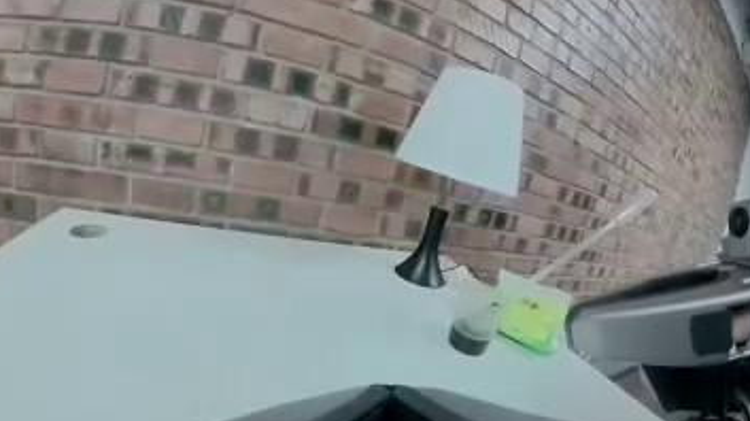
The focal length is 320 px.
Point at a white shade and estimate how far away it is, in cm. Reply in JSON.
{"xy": [464, 137], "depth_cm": 44.5}
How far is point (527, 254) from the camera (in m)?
0.916
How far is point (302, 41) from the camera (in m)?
0.513
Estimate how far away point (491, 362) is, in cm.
37.0
